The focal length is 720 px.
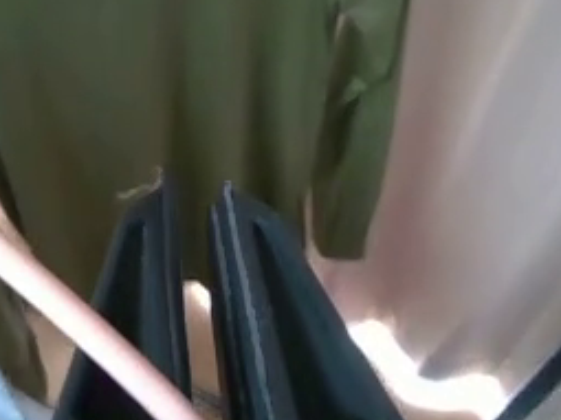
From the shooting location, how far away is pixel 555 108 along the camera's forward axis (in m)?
0.78

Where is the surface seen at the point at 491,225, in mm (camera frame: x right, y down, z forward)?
(247, 20, 933)

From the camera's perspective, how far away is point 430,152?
0.88m

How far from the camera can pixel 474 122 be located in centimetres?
83.0

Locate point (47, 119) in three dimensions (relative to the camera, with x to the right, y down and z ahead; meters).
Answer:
(-0.191, -0.075, 0.572)

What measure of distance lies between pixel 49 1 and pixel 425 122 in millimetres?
482

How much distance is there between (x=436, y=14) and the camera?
74.4 cm

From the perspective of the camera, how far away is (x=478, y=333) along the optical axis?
109.3 cm

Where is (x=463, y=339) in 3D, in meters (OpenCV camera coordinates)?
(0.260, 0.192, 1.117)

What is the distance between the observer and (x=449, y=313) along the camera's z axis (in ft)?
3.55

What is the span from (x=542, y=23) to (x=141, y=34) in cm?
37.9

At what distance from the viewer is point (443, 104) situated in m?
0.82

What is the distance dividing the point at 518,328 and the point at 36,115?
75.3cm

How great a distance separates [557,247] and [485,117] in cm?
20.6

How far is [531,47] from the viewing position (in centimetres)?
73.9

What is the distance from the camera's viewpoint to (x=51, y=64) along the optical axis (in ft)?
1.75
